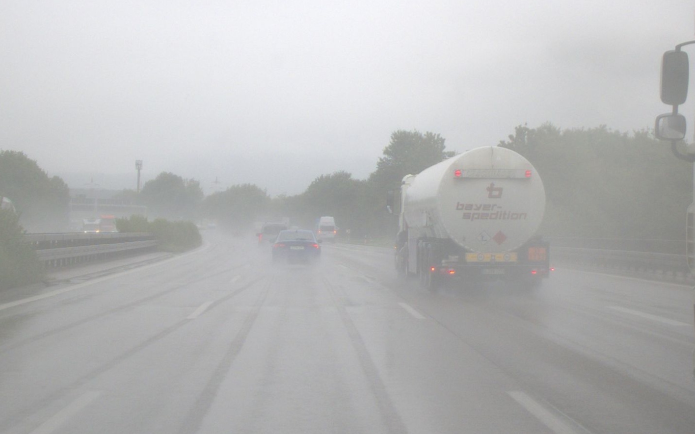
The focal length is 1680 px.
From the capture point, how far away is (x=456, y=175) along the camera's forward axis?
3598 cm

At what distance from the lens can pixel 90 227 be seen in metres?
36.3

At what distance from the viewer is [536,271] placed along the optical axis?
35907mm

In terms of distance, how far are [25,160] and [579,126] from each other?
468 inches

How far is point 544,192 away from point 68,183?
10.2 m

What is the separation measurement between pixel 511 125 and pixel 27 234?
12228mm

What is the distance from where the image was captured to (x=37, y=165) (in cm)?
3618

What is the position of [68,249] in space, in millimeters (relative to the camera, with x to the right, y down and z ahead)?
(-6024, 700, 36247)

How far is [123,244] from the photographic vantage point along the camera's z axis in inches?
1434

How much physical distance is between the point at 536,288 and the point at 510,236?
1226 mm

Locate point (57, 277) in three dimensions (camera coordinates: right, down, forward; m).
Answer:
(-6.26, 1.30, 36.17)

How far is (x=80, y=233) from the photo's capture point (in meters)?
36.2

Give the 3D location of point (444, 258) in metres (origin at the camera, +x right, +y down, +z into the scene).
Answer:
(2.07, 0.87, 36.02)

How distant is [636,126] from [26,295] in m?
13.5

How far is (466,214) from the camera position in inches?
1416

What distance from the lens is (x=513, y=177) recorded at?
35.9m

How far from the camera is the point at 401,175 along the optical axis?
118 feet
